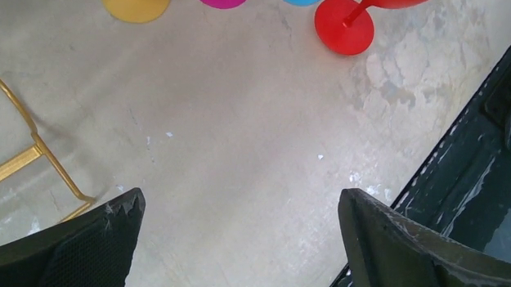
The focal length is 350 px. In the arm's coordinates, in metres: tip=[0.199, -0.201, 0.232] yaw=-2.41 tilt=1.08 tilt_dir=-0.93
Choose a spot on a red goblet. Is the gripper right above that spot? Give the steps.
Red goblet: at (344, 26)
Where the gripper would land: (220, 211)
Error right in the picture ≈ 0.136 m
Error up in the picture ≈ 0.213 m
Picture right, in the arm's axes = (cos(yaw), sin(yaw)) = (cos(-2.41), sin(-2.41)) = (-0.744, -0.668)
Picture up, in the arm's axes = (-sin(yaw), cos(yaw)) = (0.668, -0.744)
Move = error right · picture right + error up · picture up = 0.136 · (-0.744, -0.668) + 0.213 · (0.668, -0.744) = (0.041, -0.249) m
New position = tip + move = (0.199, -0.201) + (0.041, -0.249) = (0.240, -0.450) m
Distance to move = √(0.041² + (-0.249)²) = 0.252 m
Lined up (within 0.02 m)? 0.252 ≥ 0.02, so no
